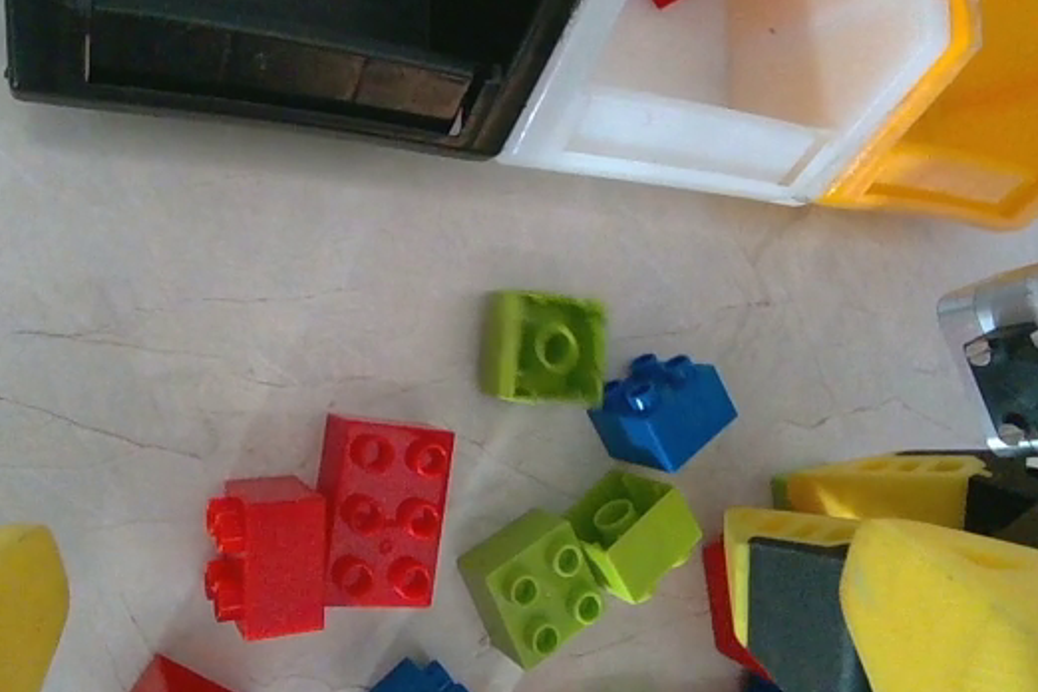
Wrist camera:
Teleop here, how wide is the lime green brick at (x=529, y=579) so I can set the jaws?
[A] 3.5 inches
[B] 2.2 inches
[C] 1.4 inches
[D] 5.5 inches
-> C
